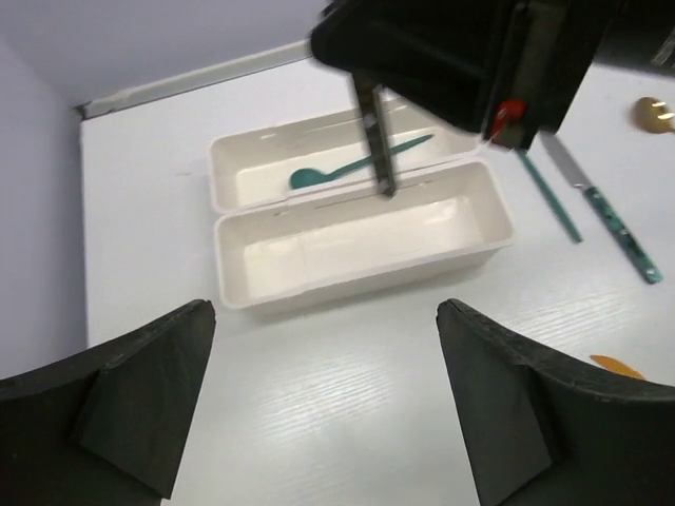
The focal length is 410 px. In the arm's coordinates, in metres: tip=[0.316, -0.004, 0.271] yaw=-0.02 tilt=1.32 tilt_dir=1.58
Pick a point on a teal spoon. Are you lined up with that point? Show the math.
Teal spoon: at (303, 178)
Going straight down, the gripper lands at: (367, 391)
Offset right in the image ≈ -0.061 m
Offset up in the image ≈ 0.223 m
Image right, in the arm's axes = (cos(yaw), sin(yaw)) = (cos(-0.02), sin(-0.02)) = (1.000, -0.020)
Image up, in the arm's axes = (-sin(yaw), cos(yaw)) = (0.020, 1.000)
Move = offset right × image right + offset up × image up = -0.061 × (1.000, -0.020) + 0.223 × (0.020, 1.000) = (-0.057, 0.224) m
New position = tip + move = (0.316, -0.004) + (-0.057, 0.224) = (0.259, 0.220) m
Distance to move = √((-0.057)² + 0.224²) = 0.231 m
Lined up (within 0.02 m)? 0.231 ≥ 0.02, so no
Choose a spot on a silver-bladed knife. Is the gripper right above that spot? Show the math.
Silver-bladed knife: at (559, 153)
Going straight down, the gripper lands at: (367, 391)
Offset right in the image ≈ 0.225 m
Offset up in the image ≈ 0.251 m
Image right, in the arm's axes = (cos(yaw), sin(yaw)) = (cos(-0.02), sin(-0.02)) = (1.000, -0.020)
Image up, in the arm's axes = (-sin(yaw), cos(yaw)) = (0.020, 1.000)
Move = offset right × image right + offset up × image up = 0.225 × (1.000, -0.020) + 0.251 × (0.020, 1.000) = (0.230, 0.246) m
New position = tip + move = (0.316, -0.004) + (0.230, 0.246) = (0.546, 0.242) m
Distance to move = √(0.230² + 0.246²) = 0.337 m
Lined up (within 0.02 m)? 0.337 ≥ 0.02, so no
